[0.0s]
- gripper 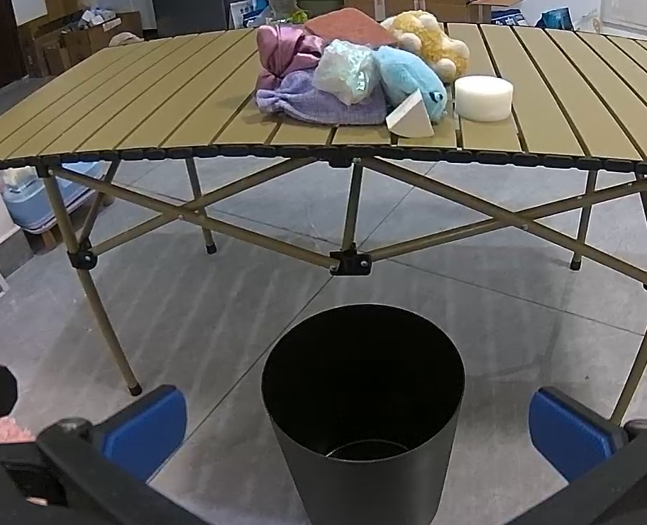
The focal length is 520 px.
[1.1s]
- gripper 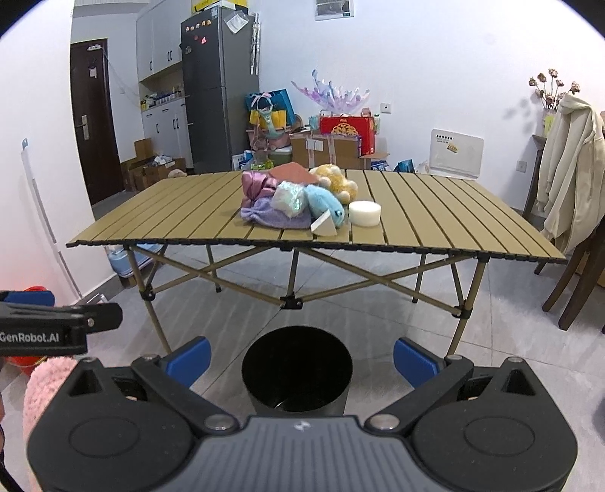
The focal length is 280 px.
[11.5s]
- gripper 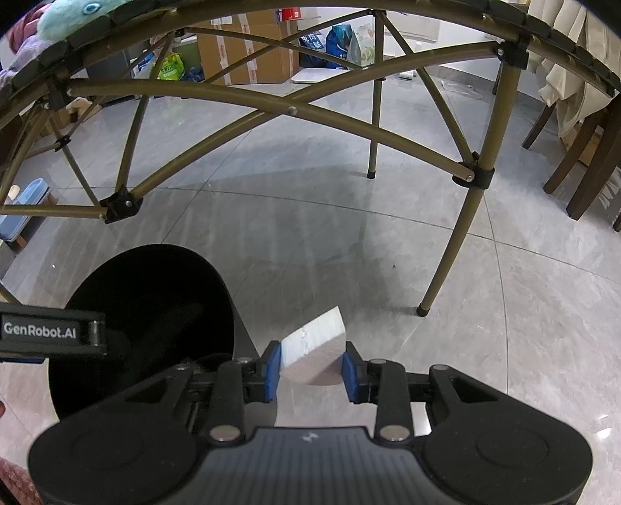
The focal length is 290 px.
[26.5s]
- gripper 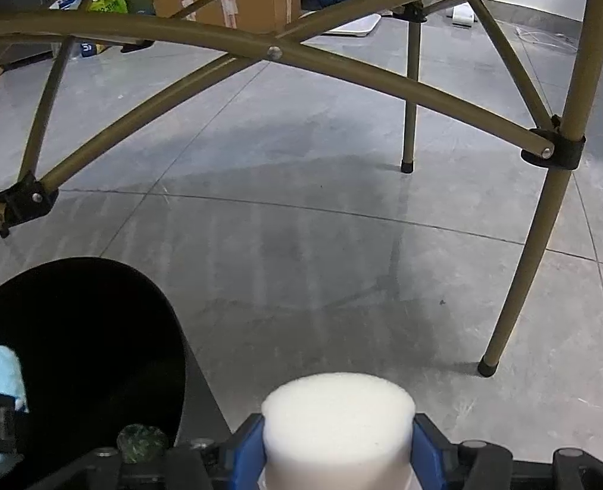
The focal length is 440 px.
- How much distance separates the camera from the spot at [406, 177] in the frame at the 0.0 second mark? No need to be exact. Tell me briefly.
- Somewhere near 54 centimeters.
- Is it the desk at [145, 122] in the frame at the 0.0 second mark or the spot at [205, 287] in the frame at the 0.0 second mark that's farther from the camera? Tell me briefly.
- Farther: the spot at [205, 287] in the frame at the 0.0 second mark
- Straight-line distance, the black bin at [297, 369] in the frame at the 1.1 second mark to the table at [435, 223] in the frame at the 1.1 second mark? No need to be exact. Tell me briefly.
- ~47 centimeters
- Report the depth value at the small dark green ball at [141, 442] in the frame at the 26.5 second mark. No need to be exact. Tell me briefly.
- It's about 40 centimeters away.
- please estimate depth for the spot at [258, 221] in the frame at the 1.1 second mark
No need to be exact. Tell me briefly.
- It's about 51 centimeters away.
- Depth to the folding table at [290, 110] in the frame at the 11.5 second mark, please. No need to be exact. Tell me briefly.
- 20 centimeters from the camera.
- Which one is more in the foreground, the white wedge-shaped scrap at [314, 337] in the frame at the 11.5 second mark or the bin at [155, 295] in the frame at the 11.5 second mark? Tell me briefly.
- the white wedge-shaped scrap
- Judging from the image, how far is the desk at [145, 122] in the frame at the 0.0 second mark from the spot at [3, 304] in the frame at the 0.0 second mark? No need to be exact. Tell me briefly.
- It comes to 86 centimeters.
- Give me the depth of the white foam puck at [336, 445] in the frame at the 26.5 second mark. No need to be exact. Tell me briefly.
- 11 centimeters from the camera.
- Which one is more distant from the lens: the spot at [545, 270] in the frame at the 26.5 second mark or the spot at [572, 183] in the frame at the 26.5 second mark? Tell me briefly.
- The spot at [572, 183] in the frame at the 26.5 second mark is farther.
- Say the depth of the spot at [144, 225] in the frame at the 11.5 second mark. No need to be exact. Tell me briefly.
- 69 centimeters.
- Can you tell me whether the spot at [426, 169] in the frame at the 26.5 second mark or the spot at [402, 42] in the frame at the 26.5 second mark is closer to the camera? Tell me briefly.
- Should be the spot at [426, 169] in the frame at the 26.5 second mark.
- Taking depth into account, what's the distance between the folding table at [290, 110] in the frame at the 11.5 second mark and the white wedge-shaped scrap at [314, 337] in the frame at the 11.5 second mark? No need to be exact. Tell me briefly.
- It comes to 17 centimeters.
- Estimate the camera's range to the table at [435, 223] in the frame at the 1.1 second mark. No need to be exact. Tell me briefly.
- I'd say 51 centimeters.
